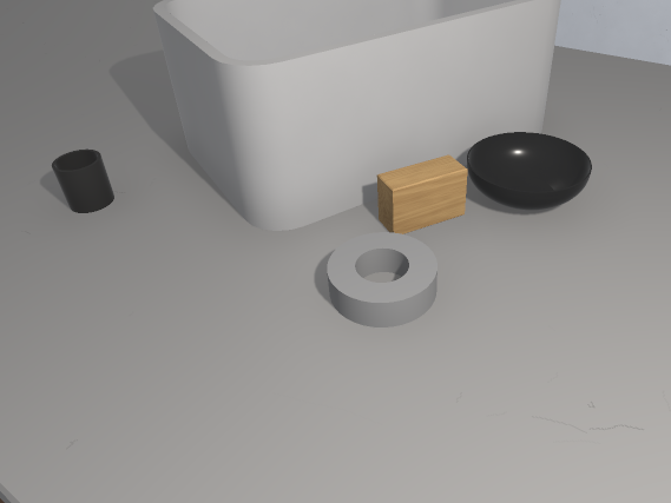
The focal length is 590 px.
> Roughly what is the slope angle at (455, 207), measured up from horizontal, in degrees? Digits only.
90
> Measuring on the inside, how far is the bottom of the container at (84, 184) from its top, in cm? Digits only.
2.7
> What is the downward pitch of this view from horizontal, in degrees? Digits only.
38
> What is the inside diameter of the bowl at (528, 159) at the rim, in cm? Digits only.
8.5
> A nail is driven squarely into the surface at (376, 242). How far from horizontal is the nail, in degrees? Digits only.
89
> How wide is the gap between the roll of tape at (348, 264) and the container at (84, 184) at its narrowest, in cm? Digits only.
19.7
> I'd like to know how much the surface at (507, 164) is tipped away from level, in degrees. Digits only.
37
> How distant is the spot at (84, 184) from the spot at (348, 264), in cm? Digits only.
21.5
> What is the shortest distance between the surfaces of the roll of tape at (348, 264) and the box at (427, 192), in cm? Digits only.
1.9
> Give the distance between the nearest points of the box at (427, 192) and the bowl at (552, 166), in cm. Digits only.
0.9
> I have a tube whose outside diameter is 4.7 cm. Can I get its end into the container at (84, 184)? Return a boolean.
false
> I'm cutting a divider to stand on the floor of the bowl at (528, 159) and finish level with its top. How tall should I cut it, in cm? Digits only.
2.7
